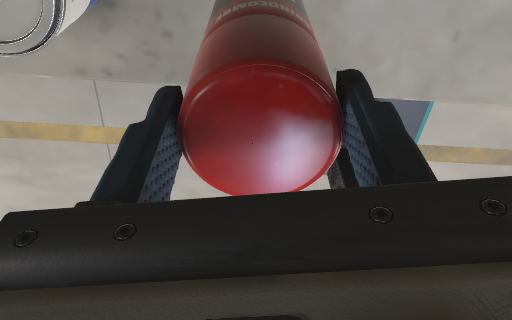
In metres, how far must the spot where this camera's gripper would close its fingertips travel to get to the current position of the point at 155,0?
0.27

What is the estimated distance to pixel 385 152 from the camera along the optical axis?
10.6 cm

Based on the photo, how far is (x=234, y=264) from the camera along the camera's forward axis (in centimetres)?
6.5

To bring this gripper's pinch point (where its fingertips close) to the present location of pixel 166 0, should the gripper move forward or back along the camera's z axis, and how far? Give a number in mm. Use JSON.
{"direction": "forward", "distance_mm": 208}

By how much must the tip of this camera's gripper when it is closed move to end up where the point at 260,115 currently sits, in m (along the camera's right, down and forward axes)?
(0.000, 0.011, -0.029)

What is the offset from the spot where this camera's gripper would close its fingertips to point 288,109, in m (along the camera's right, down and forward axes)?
(0.010, 0.009, -0.030)

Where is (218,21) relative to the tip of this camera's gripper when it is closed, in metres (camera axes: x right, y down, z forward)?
(-0.019, -0.039, 0.014)

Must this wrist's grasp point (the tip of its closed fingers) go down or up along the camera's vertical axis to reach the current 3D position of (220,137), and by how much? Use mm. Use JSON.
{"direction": "down", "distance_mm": 18}

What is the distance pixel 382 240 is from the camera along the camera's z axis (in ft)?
0.22

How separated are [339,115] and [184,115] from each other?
0.06 m

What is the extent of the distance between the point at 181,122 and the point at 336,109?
57 millimetres

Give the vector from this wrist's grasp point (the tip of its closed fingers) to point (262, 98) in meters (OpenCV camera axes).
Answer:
(0.001, 0.005, -0.033)

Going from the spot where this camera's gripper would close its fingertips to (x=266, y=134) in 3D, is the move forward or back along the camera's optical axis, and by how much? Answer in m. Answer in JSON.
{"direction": "back", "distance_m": 0.024}

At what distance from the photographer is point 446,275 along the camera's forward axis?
0.193ft

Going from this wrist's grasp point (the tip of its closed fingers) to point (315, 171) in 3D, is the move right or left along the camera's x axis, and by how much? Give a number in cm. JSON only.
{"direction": "right", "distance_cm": 2.2}

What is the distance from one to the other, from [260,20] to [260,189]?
0.231 feet

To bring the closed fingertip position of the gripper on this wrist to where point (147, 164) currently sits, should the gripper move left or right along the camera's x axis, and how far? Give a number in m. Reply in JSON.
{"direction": "left", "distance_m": 0.035}

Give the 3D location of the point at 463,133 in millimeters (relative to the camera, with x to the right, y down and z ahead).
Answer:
(814, -104, 1455)

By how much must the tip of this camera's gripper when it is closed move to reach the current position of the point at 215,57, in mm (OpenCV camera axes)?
(-16, -11, -26)

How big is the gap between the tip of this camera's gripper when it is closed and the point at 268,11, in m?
0.04
